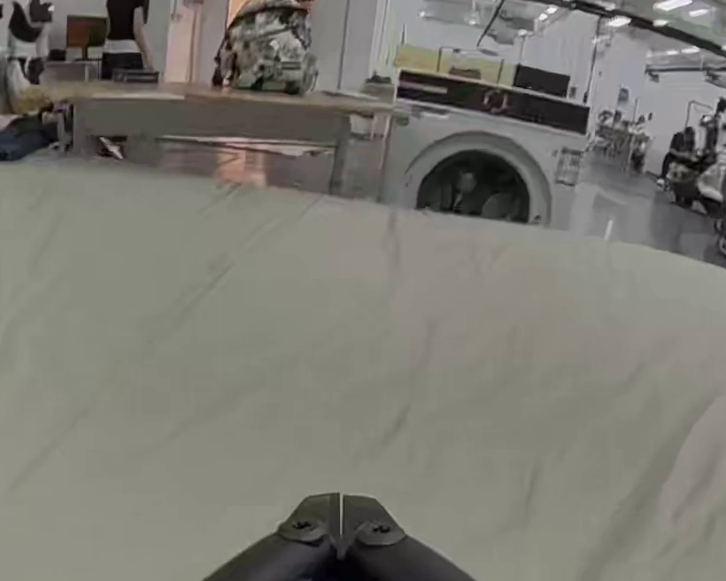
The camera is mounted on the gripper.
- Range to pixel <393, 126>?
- 142.5 cm
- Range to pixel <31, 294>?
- 45.2 cm
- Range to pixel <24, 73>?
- 303.5 cm
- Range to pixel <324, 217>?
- 83.6 cm
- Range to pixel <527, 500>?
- 31.8 cm
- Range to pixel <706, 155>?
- 554.8 cm
